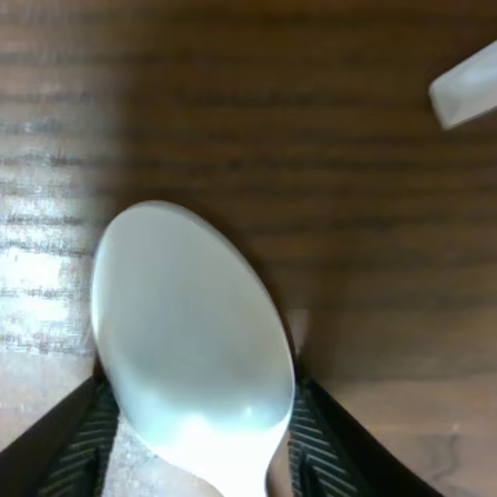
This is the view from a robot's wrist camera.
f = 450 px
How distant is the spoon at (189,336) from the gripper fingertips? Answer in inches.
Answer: 0.9
